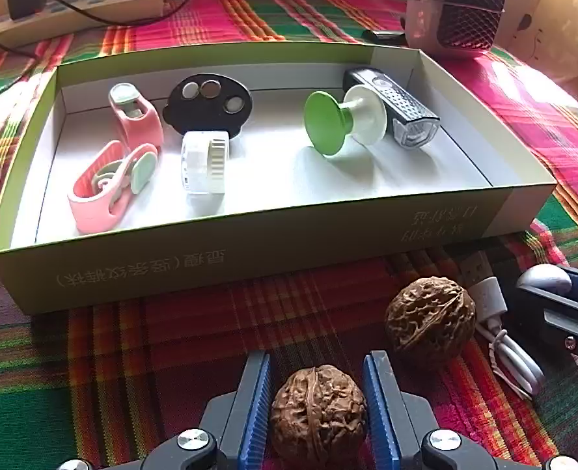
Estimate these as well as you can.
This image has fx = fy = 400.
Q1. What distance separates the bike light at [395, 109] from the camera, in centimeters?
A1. 21.1

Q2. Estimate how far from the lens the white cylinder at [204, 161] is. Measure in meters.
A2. 0.159

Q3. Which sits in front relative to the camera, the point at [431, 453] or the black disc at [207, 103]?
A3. point at [431, 453]

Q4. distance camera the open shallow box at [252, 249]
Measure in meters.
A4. 0.136

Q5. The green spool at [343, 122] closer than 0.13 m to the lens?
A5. Nope

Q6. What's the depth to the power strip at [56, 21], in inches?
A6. 12.5

